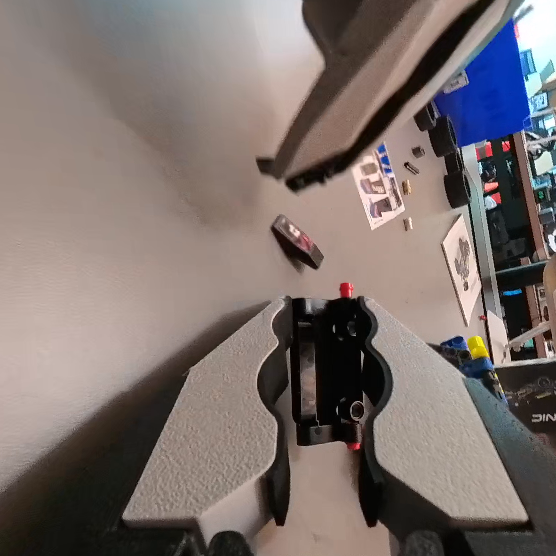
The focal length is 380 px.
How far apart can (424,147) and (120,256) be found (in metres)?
0.395

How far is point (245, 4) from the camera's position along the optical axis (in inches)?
7.87

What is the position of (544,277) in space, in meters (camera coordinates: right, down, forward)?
(0.353, 0.001, 0.461)

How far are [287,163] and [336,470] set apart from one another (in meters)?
0.130

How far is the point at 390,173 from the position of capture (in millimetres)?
311

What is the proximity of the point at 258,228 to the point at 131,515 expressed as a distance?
11.9 centimetres

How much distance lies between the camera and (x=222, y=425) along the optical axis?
7.8 cm

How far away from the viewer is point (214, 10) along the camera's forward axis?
180 mm

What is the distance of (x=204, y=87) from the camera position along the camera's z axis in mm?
161

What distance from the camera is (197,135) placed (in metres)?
0.151

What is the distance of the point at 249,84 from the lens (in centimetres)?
18.5

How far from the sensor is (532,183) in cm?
166.8

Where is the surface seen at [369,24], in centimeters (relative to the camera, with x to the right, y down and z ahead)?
(2.6, -6.5, 10.9)

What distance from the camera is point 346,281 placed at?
21.2 centimetres

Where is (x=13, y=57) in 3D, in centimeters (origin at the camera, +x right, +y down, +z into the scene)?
(-6.1, -5.0, 10.9)
